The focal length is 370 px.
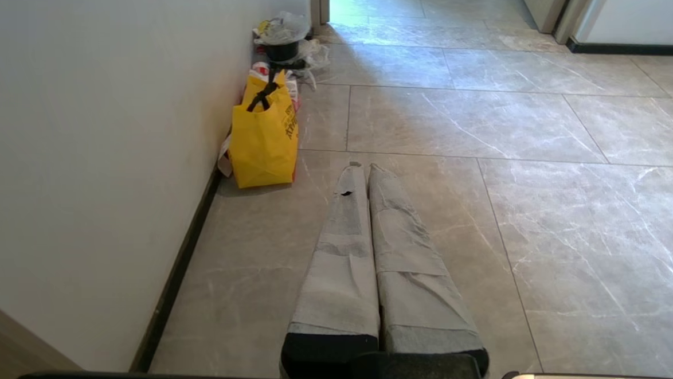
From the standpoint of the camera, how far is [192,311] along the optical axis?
0.808 m

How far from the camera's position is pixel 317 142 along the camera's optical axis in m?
1.243

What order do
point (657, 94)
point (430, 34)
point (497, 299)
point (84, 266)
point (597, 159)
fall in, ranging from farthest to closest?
point (430, 34), point (657, 94), point (597, 159), point (497, 299), point (84, 266)

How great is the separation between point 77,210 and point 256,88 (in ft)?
2.087

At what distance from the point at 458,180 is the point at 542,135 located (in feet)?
1.343

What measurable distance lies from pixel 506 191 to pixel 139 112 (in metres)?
0.965

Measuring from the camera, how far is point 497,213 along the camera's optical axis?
3.380ft

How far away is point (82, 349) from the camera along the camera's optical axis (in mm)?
549

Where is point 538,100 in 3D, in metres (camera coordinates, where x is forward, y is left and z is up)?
(1.454, -0.784, 0.346)

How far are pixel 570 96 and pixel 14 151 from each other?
1704 millimetres

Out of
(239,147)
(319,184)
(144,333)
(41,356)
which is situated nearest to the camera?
(41,356)

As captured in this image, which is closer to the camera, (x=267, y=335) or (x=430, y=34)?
(x=267, y=335)

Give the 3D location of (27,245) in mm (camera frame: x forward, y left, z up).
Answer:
(452, 384, -70)

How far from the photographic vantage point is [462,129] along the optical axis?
4.276 feet

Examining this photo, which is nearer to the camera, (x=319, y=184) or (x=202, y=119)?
(x=202, y=119)

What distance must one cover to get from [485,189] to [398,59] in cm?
83.5

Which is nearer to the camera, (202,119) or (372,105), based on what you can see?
(202,119)

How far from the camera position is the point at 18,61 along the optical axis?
437 mm

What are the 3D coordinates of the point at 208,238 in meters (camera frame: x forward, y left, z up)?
(0.952, 0.328, -0.128)

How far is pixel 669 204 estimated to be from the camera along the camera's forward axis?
1073mm

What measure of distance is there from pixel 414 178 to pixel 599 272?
517mm

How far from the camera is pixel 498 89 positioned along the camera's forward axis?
1503 mm

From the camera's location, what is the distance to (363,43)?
70.49 inches
